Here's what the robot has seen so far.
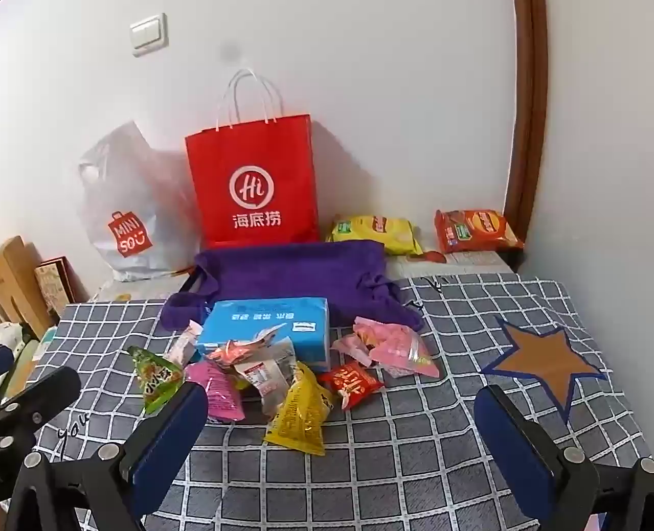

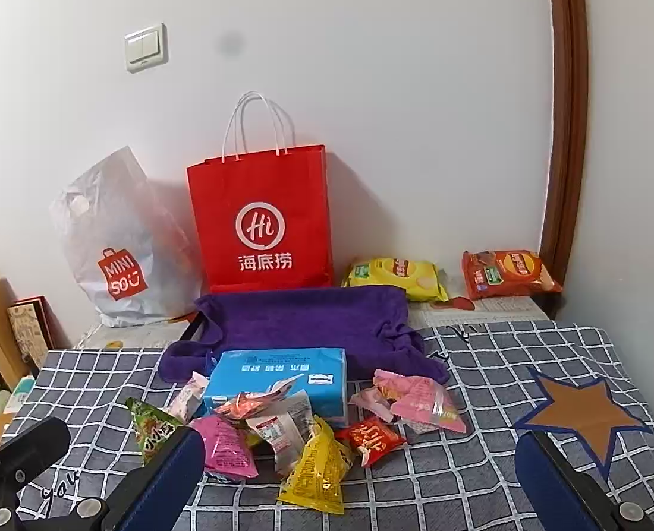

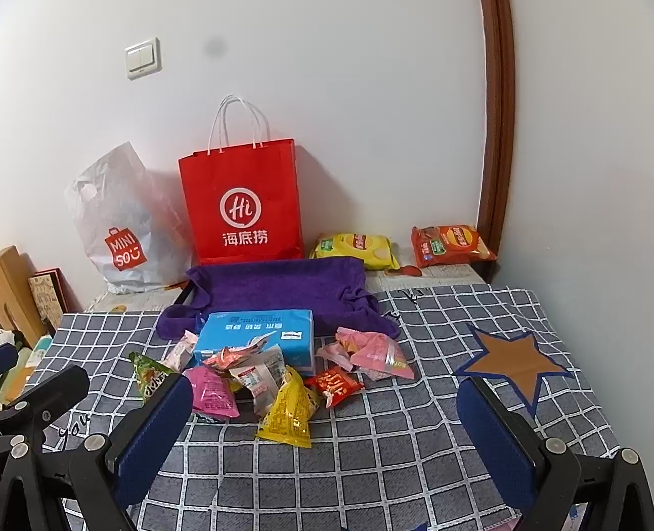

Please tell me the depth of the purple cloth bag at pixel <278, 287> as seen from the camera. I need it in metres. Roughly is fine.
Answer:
I'd say 0.60 metres.
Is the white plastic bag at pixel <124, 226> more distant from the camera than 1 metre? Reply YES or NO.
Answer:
NO.
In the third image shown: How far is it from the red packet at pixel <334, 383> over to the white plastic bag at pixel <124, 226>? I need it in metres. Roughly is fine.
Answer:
About 0.52 metres apart.
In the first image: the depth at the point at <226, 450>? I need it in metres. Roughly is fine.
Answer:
Somewhere near 0.26 metres.
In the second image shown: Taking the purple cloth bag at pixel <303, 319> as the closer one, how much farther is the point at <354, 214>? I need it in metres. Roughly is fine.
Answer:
0.11 metres farther.
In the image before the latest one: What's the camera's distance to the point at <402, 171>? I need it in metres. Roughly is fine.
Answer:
The depth is 0.67 metres.
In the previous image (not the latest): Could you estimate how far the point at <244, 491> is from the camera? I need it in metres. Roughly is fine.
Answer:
Approximately 0.30 metres.
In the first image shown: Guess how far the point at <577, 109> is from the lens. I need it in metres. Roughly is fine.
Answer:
The camera is 0.40 metres from the point at <577, 109>.
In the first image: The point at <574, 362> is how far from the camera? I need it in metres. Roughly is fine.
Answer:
Its depth is about 0.31 metres.
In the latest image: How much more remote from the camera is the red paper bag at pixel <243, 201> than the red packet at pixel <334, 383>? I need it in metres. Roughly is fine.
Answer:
Around 0.23 metres deeper.
